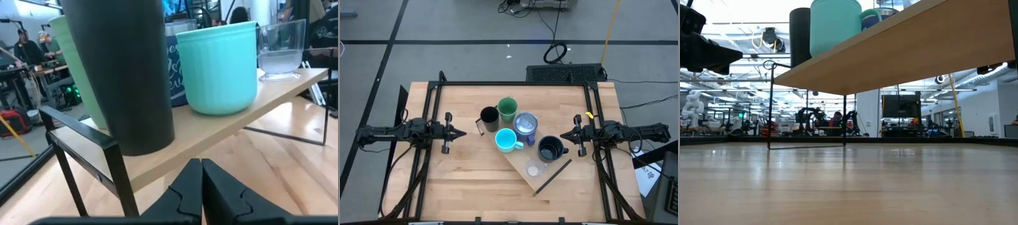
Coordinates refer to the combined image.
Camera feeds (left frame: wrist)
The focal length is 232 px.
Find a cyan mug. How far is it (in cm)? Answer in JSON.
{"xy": [221, 67], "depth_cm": 22.8}
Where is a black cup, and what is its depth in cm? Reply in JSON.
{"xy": [121, 71], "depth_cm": 17.0}
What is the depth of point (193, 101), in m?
0.257
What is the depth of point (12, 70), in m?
4.271
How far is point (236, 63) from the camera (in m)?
0.230
